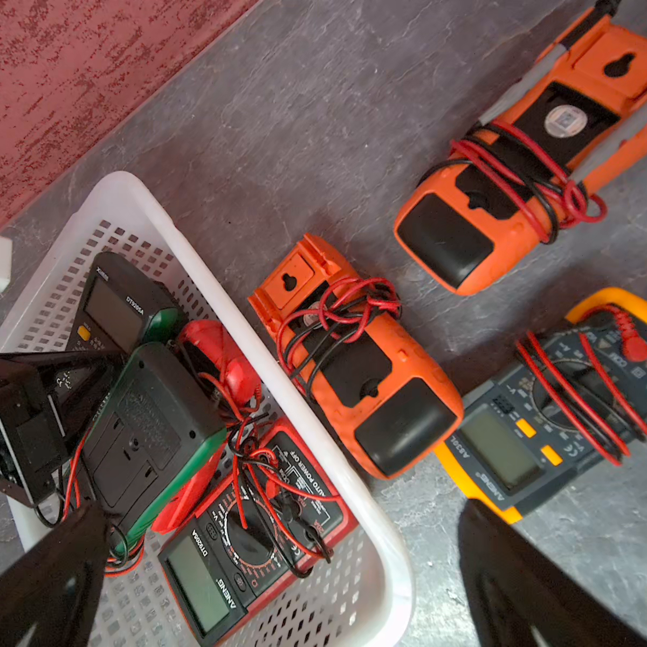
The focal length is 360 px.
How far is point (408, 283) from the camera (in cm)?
28.8
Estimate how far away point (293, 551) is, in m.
0.260
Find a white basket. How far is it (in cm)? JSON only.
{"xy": [349, 605], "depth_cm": 20.5}
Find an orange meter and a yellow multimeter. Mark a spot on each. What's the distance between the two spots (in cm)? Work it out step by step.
Orange meter: pixel (385, 396), depth ≈ 23.1 cm
Yellow multimeter: pixel (546, 423), depth ≈ 20.9 cm
Offset across the image ≈ 8.7 cm
Depth offset = 23.1 − 20.9 = 2.2 cm
Total distance = √(offset across the image² + depth offset²) = √(8.7² + 2.2²) = 9.0 cm
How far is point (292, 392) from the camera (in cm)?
20.6
